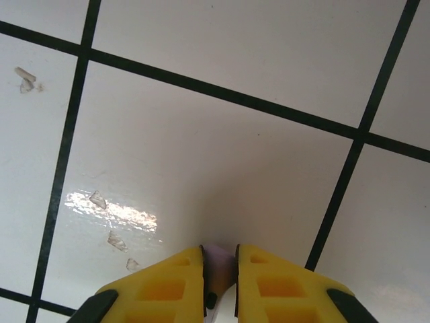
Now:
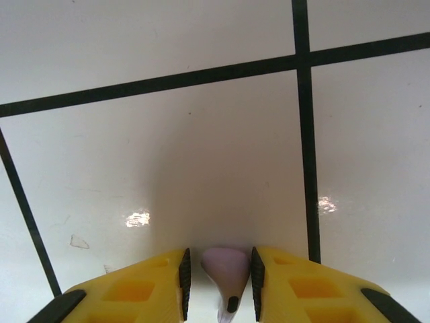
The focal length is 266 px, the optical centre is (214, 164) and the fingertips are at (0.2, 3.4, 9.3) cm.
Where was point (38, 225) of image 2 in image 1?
[68, 168]
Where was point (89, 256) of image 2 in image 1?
[101, 216]
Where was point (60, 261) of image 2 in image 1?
[69, 209]
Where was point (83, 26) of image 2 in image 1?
[209, 28]
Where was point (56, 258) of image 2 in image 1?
[66, 204]
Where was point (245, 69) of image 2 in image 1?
[318, 122]
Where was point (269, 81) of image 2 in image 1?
[330, 139]
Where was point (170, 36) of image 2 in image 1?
[274, 70]
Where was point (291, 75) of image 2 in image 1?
[348, 142]
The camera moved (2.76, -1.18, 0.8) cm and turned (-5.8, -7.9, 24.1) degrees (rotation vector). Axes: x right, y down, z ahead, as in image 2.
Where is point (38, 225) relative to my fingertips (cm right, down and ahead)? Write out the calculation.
In image 1: (68, 168)
Lens distortion: small
With the camera's turn undone = (68, 168) rotated by (5.8, 7.9, -24.1) degrees = (120, 190)
Shift in x = 120 - 38 = 82 px
Pixels from centre = 120 - 214 = -94 px
Depth = (focal length * move right - pixels from centre * move ahead) / shift = (266 * 2.76 - (-94) * 0.8) / 82 = (734.16 - (-75.2)) / 82 = 809.36 / 82 = 9.9 cm
Right of the camera = (x - centre x) * depth / focal length = (38 - 214) * 9.9 / 266 = -6.6 cm
Down from the camera = (y - centre y) * depth / focal length = (225 - 164) * 9.9 / 266 = 2.3 cm
From the fingertips = (right, down, depth) - fingertips = (-6.6, 2.3, 9.9) - (0.2, 3.4, 9.3) = (-6.8, -1.1, 0.6) cm
If I closed now, would that point be between the fingertips? no
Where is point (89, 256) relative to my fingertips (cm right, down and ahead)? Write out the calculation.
In image 1: (101, 216)
Lens distortion: small
With the camera's turn undone = (101, 216) rotated by (5.8, 7.9, -24.1) degrees = (166, 219)
Shift in x = 166 - 89 = 77 px
Pixels from centre = 166 - 214 = -48 px
Depth = (focal length * move right - pixels from centre * move ahead) / shift = (266 * 2.76 - (-48) * 0.8) / 77 = (734.16 - (-38.4)) / 77 = 772.56 / 77 = 10.0 cm
Right of the camera = (x - centre x) * depth / focal length = (89 - 214) * 10.0 / 266 = -4.7 cm
Down from the camera = (y - centre y) * depth / focal length = (256 - 164) * 10.0 / 266 = 3.5 cm
From the fingertips = (right, down, depth) - fingertips = (-4.7, 3.5, 10.0) - (0.2, 3.4, 9.3) = (-4.9, 0.1, 0.7) cm
If I closed now, would that point be between the fingertips? maybe
